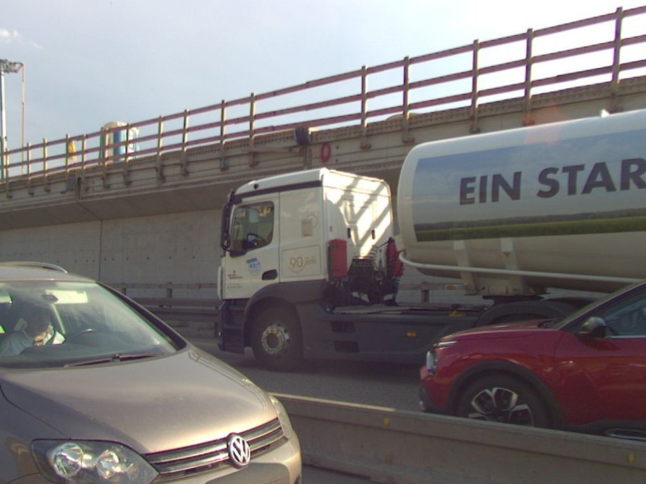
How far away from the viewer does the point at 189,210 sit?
2163 centimetres

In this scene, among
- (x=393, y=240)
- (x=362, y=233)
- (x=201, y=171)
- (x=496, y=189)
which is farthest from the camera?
(x=201, y=171)

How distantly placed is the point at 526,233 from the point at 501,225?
11.7 inches

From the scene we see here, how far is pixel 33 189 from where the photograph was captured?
24889 millimetres

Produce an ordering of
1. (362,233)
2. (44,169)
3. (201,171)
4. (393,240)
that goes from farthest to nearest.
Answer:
(44,169)
(201,171)
(393,240)
(362,233)

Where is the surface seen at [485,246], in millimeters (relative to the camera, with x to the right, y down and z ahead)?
(2008, 59, 8959)

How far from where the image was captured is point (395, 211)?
11.2m

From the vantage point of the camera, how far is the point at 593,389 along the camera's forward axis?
5.11 m

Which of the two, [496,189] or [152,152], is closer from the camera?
[496,189]

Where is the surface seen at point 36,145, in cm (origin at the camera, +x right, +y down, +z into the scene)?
(-1098, -363, 2478)

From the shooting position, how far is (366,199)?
10582 millimetres

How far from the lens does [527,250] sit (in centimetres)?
890

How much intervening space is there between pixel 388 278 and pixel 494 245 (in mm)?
2388

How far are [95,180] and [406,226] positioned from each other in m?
14.8

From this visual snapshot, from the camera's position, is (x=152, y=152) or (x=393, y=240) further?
(x=152, y=152)

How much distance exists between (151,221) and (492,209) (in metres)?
16.1

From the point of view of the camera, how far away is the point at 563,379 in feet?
17.4

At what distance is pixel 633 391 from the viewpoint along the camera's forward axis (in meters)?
4.97

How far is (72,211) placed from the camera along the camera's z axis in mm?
23981

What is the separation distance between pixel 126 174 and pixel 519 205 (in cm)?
1598

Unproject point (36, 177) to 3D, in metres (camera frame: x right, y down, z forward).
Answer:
(-10.96, -2.45, 24.66)

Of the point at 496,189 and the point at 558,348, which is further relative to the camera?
the point at 496,189

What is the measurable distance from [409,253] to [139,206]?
43.7ft
